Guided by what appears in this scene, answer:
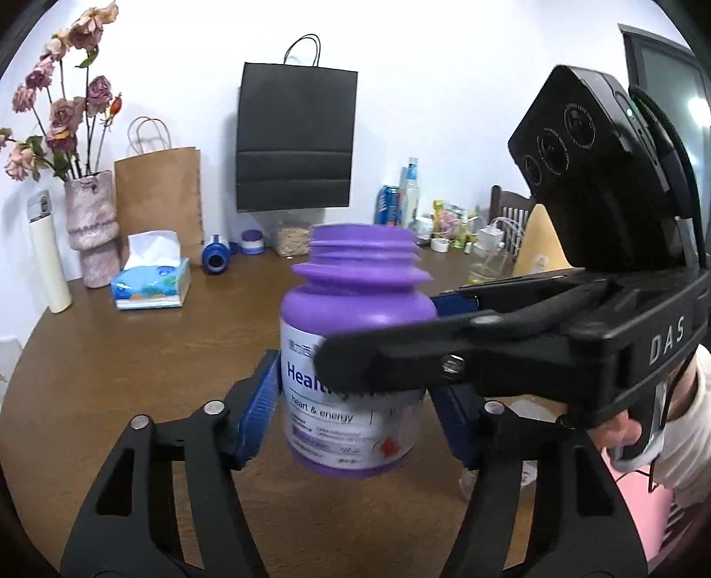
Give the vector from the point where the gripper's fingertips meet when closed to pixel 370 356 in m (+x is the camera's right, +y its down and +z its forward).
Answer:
(0.005, -0.015, -0.058)

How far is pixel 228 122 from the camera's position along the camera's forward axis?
1.661ft

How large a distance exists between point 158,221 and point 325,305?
1.893 feet

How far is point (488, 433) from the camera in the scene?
0.07 metres

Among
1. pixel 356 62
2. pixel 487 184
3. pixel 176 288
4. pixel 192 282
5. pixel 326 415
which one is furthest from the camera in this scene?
pixel 487 184

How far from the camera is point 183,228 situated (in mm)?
500

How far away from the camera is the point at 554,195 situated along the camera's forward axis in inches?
4.28

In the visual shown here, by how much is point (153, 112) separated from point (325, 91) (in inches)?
15.65

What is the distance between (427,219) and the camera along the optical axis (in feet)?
3.02

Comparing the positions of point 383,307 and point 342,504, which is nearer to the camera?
point 383,307

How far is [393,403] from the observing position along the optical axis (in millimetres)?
90

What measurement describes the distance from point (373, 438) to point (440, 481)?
177 mm

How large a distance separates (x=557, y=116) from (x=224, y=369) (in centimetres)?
37.4

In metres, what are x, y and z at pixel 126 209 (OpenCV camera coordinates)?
(-0.493, -0.163, 0.427)

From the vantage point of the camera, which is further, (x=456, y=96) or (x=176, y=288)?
(x=456, y=96)

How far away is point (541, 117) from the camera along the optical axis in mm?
87

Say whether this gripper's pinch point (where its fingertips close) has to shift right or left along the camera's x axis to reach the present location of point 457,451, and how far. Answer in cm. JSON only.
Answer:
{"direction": "right", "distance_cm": 3.3}

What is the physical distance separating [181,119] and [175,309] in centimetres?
42.7

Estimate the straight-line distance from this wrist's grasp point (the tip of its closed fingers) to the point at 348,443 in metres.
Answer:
0.05

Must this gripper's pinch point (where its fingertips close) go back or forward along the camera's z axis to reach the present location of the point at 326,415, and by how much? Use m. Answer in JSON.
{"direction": "back", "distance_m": 0.041}

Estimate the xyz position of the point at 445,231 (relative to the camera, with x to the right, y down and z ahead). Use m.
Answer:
(0.318, -0.181, 0.895)

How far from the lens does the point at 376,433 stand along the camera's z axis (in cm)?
9.1

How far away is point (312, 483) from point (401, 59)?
986mm

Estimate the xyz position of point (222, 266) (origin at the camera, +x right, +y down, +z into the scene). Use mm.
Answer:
(-268, -37, 515)

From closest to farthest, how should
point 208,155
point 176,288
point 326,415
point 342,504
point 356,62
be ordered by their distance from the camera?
point 326,415 → point 342,504 → point 176,288 → point 208,155 → point 356,62

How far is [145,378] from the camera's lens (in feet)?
0.82

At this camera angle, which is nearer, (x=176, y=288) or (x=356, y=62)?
(x=176, y=288)
